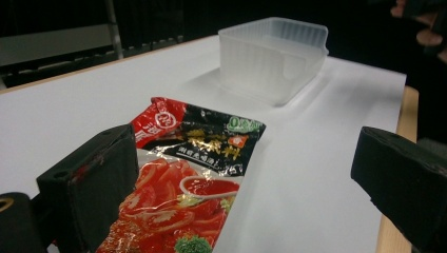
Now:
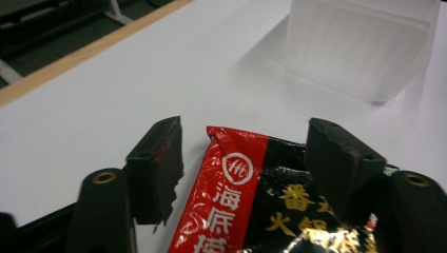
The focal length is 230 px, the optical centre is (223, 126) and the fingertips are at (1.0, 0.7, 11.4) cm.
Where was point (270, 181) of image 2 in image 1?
[184, 128]
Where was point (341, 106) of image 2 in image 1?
[251, 106]
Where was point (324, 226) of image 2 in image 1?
[203, 139]
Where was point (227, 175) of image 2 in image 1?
[157, 121]
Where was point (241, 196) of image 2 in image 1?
[162, 130]
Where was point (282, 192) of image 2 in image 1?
[188, 131]
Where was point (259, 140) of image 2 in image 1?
[182, 106]
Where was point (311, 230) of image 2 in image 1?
[194, 139]
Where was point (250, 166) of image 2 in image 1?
[174, 120]
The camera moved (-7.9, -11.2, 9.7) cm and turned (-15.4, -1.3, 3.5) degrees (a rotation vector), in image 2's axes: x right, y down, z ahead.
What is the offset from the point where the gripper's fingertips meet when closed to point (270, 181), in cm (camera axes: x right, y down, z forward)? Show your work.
In image 1: (184, 128)
Lens distortion: small
With the camera's turn undone = (184, 128) rotated by (15.4, 1.3, -3.5) degrees = (186, 67)
Parallax in y = 67 - 181 = -114 px
Pixels from centre = 67 - 126 = -59 px
Depth = (focal length * move down - pixels from centre * move ahead) / parallax = (230 * (-11.2) - (-59) * 9.7) / (-114) = (-2576 - (-572.3)) / (-114) = -2003.7 / (-114) = 17.6 cm
Right of the camera = (x - centre x) * depth / focal length = (270 - 223) * 17.6 / 230 = 3.6 cm
Down from the camera = (y - centre y) * depth / focal length = (181 - 126) * 17.6 / 230 = 4.2 cm
From the fingertips = (right, down, depth) - fingertips = (3.6, 4.2, 17.6) - (1.0, 0.7, 11.4) = (2.6, 3.5, 6.2) cm
Is that point where the fingertips would close? no
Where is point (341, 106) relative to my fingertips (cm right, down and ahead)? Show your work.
In image 1: (251, 106)
Lens distortion: small
With the camera's turn undone = (251, 106) rotated by (15.4, 1.3, -3.5) degrees = (255, 38)
Parallax in x = 255 - 341 = -86 px
Pixels from centre = 255 - 223 = 32 px
Depth = (focal length * move right - pixels from centre * move ahead) / parallax = (230 * (-7.9) - 32 * 9.7) / (-86) = (-1817 - 310.4) / (-86) = -2127.4 / (-86) = 24.7 cm
Right of the camera = (x - centre x) * depth / focal length = (341 - 223) * 24.7 / 230 = 12.7 cm
Down from the camera = (y - centre y) * depth / focal length = (106 - 126) * 24.7 / 230 = -2.1 cm
From the fingertips = (right, down, depth) - fingertips = (12.7, -2.1, 24.7) - (1.0, 0.7, 11.4) = (11.7, -2.8, 13.3) cm
Is that point where the fingertips would close? no
